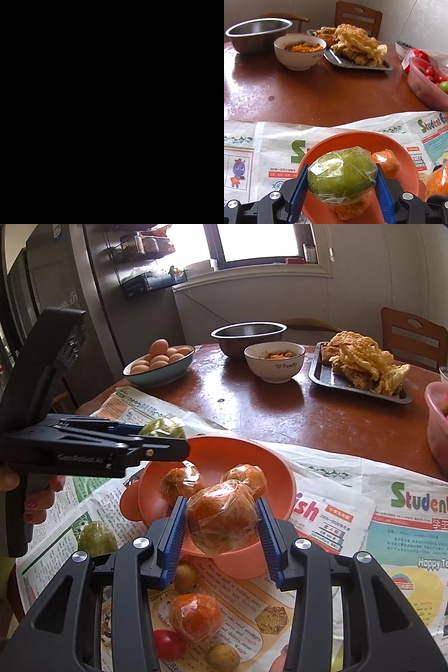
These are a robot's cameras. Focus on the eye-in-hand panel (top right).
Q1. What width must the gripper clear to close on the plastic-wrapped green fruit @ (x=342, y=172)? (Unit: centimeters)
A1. 5.0 centimeters

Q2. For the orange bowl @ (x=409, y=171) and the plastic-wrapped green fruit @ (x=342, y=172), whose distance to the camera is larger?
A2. the orange bowl

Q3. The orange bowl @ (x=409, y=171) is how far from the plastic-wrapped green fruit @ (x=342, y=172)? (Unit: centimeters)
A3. 13.8 centimeters

